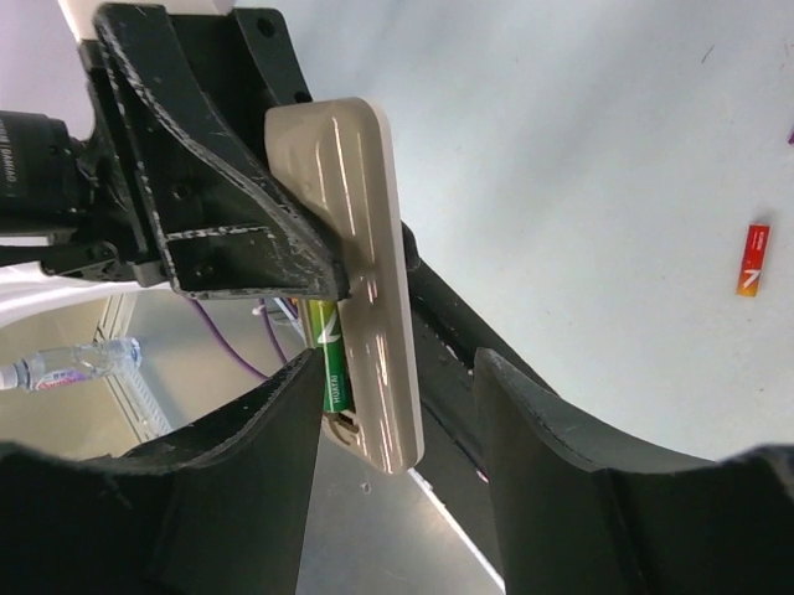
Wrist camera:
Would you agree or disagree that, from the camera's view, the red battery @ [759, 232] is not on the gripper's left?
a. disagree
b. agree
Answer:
b
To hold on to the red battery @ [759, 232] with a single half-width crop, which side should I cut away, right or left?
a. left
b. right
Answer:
a
